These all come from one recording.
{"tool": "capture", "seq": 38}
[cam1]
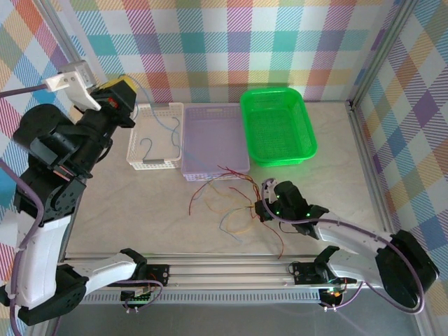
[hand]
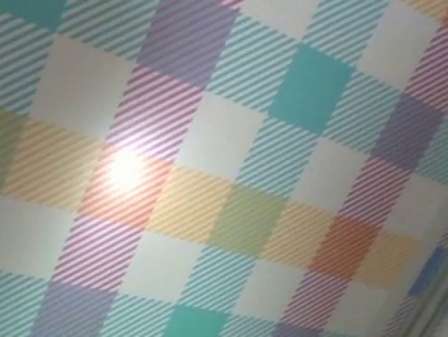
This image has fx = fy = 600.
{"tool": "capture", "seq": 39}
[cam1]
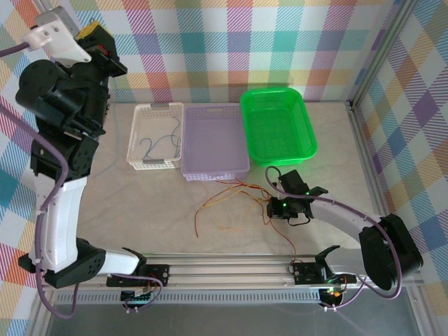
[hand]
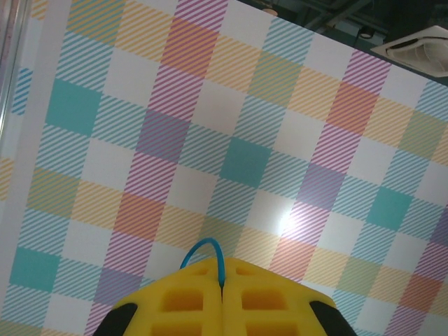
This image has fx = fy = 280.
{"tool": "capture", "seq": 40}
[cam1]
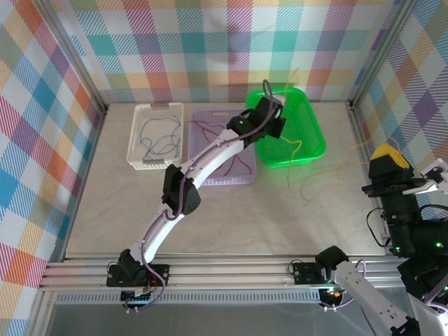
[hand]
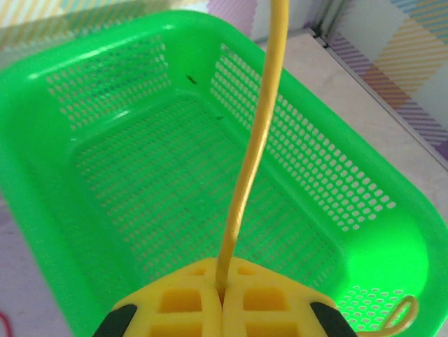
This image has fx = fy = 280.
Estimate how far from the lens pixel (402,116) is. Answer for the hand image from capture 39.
~22.7 inches
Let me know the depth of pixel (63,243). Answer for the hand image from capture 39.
~22.3 inches
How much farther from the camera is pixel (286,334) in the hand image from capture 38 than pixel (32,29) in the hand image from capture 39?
15.3 inches
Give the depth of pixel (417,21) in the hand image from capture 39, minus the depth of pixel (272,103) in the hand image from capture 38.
78.3 inches
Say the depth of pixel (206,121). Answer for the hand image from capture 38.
~27.0 inches
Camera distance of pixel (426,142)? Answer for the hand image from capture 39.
~23.4 inches
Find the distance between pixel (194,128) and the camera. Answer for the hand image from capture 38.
~26.8 inches
